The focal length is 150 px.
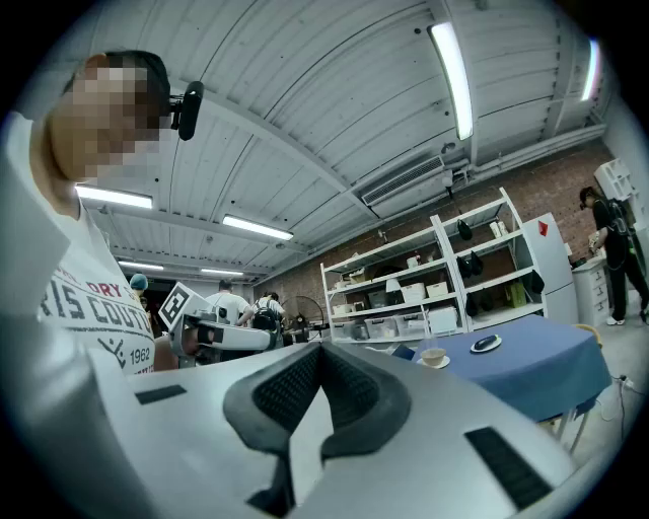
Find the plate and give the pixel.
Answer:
[472, 349]

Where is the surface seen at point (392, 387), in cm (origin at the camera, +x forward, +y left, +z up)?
(6.1, -3.5, -6.3)

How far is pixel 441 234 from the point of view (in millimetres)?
1559

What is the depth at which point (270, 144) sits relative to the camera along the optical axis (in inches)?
52.95

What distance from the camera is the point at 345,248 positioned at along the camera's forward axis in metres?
3.23

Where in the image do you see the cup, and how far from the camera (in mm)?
(435, 359), 487 mm

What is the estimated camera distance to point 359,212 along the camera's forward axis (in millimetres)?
2845

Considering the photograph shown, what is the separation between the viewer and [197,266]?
3.30 metres

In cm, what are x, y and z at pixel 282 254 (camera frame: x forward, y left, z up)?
(416.3, 116.9, 24.3)

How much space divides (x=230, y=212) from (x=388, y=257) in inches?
109.51

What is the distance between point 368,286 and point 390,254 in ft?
2.12

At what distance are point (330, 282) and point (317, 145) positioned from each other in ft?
8.40

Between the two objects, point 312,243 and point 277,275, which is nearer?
point 312,243

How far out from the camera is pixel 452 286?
5.837 feet

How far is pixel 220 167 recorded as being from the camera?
1.43 meters

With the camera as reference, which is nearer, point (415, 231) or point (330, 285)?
point (415, 231)

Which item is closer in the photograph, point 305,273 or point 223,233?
point 223,233

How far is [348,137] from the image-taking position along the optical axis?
4.621 ft

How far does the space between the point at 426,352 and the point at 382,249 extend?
5.456 ft
